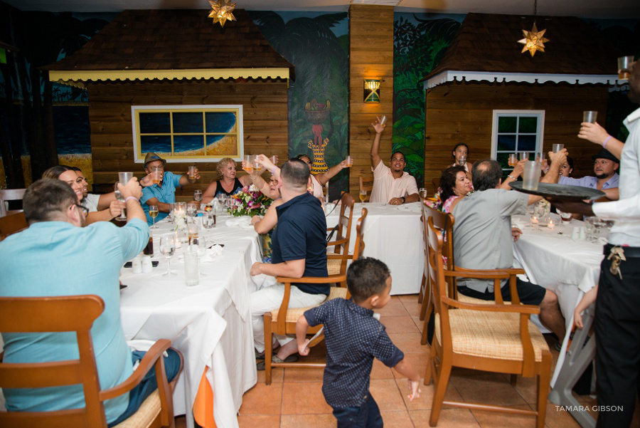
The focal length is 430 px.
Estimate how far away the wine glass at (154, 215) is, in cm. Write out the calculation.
Endpoints: (154, 205), (152, 225)
Real span ≈ 15.7 cm
Span in pixels = √((154 − 152)² + (225 − 205)²) = 20 px
Depth = focal length × real span ÷ span in pixels = 430 × 15.7 ÷ 20 = 337.6 cm
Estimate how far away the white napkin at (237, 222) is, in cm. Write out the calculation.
Endpoints: (225, 221), (251, 221)
Real span ≈ 23.9 cm
Span in pixels = 251 − 225 = 26 px
Depth = focal length × real span ÷ span in pixels = 430 × 23.9 ÷ 26 = 395.3 cm
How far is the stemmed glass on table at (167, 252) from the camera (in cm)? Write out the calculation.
Endpoints: (167, 233), (168, 275)
Real span ≈ 25.2 cm
Span in pixels = √((168 − 167)² + (275 − 233)²) = 42 px
Depth = focal length × real span ÷ span in pixels = 430 × 25.2 ÷ 42 = 258.0 cm
